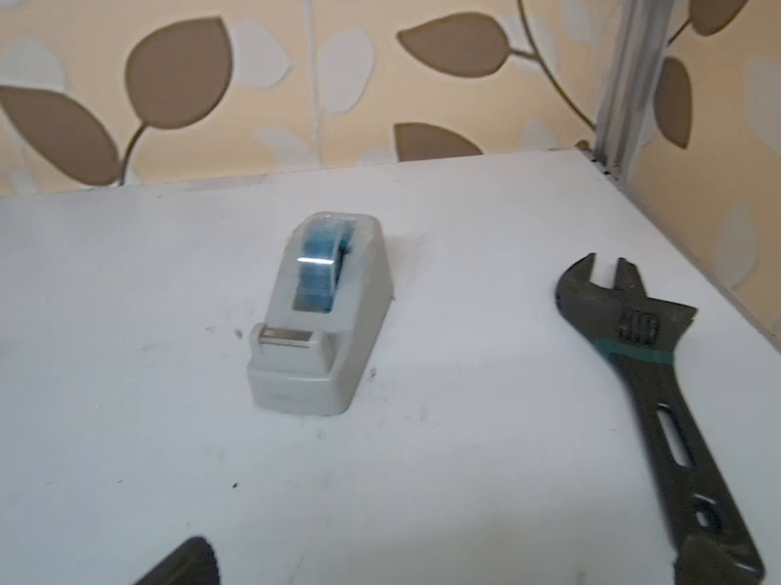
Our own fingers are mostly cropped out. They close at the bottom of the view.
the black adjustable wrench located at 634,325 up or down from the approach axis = down
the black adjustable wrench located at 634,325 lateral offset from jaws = right by 4 in
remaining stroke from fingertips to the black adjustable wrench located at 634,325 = 7 in
